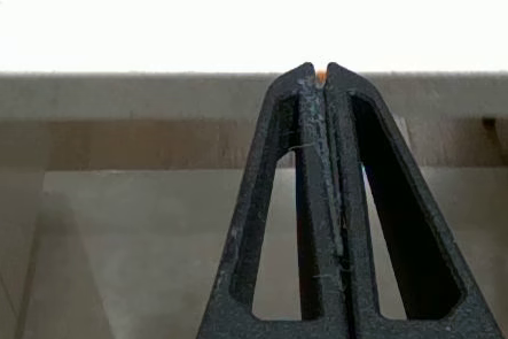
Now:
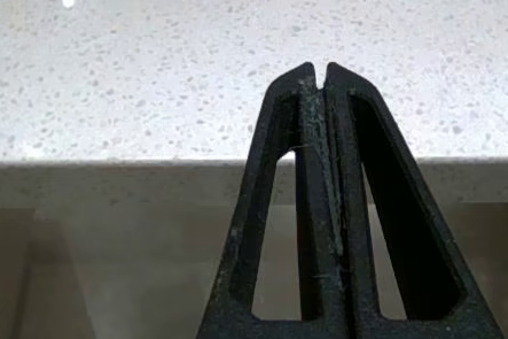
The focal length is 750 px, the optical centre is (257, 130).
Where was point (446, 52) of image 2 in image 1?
out of view
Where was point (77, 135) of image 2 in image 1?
[101, 51]
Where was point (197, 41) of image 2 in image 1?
out of view
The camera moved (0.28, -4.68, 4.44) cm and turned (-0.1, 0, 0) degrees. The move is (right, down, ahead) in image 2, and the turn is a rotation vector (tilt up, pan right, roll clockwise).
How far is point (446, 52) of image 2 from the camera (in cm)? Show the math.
Match in image 1: out of view, so can't triangulate
Estimated depth: about 42.1 cm
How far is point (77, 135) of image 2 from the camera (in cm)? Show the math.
Match in image 1: (101, 51)
Lens distortion: small
Corrected for the turn = (101, 51) rotated by (0.1, 0, 0) degrees = (101, 50)
Parallax in y = 50 - 135 = -85 px
Pixels from centre = 50 - 130 = -80 px
Depth = (focal length * move down - pixels from centre * move ahead) / parallax = (750 * (-4.68) - (-80) * 4.44) / (-85) = (-3510 - (-355.2)) / (-85) = -3154.8 / (-85) = 37.1 cm
